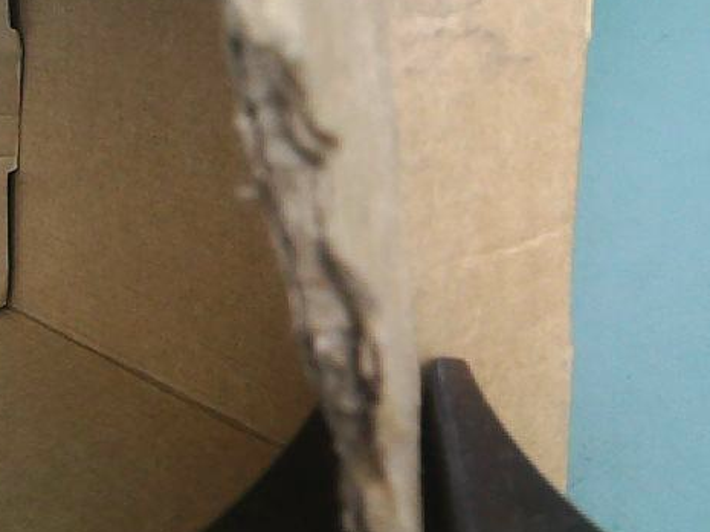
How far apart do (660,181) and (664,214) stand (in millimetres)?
17

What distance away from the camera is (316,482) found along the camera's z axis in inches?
3.31

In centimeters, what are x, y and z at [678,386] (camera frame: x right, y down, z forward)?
(14.5, 5.3, 33.7)

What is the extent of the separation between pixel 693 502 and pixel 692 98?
190 mm

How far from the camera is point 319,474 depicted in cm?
8.6

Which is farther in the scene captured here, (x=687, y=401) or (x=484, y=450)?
(x=687, y=401)

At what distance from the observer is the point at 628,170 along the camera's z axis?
36.2cm

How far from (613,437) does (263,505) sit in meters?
0.289

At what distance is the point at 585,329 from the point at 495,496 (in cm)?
28.1

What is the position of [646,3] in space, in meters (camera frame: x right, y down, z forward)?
(0.153, -0.137, 0.382)

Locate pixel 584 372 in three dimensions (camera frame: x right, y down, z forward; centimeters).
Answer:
(10.4, 4.8, 34.3)

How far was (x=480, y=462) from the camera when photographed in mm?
88

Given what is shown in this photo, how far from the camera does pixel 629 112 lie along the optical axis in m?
0.369

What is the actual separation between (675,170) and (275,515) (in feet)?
1.092

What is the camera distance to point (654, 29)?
1.240 feet

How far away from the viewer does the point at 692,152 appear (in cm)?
36.0

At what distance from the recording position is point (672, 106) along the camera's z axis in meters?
0.367

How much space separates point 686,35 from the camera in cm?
37.5

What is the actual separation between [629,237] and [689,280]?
0.107ft
